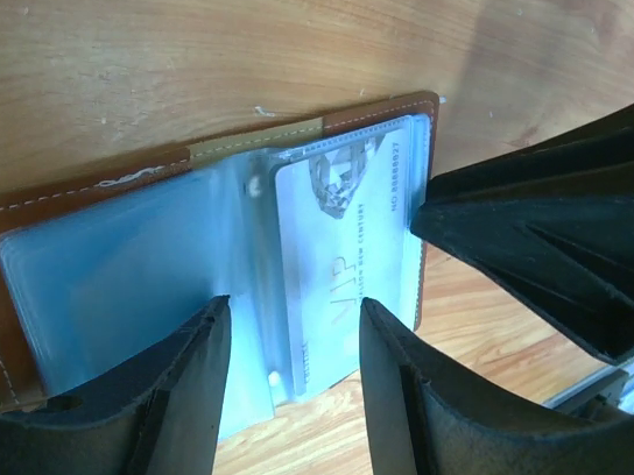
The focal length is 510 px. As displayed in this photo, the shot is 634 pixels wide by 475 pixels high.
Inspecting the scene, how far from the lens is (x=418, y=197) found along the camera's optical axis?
0.614 ft

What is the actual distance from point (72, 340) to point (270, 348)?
67mm

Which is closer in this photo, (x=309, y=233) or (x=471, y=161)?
(x=309, y=233)

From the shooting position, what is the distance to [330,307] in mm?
173

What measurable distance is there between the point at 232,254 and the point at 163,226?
0.025 m

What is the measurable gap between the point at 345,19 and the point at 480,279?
163mm

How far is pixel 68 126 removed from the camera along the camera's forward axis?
10.9cm

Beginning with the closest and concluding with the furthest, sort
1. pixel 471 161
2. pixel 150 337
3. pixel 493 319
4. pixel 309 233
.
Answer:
pixel 150 337 → pixel 309 233 → pixel 471 161 → pixel 493 319

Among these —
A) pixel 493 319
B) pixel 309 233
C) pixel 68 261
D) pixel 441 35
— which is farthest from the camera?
pixel 493 319

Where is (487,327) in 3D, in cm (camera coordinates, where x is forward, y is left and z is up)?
(29.1, -9.7, -5.2)

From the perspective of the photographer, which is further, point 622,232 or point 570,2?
point 570,2

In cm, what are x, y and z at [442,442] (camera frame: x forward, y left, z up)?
(6.5, -1.6, -2.6)

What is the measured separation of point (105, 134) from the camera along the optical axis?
0.115m

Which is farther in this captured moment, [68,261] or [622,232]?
[622,232]

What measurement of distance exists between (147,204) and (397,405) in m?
0.075

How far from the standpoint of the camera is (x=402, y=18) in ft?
0.537

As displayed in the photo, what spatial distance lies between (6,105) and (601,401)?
53.4 cm

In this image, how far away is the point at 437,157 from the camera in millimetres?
202

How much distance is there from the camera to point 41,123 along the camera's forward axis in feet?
0.345

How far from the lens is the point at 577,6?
23.2cm

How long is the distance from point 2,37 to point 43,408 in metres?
0.072

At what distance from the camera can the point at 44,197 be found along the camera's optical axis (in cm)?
10.9

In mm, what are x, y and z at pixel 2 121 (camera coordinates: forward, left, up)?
(100, 64, 24)
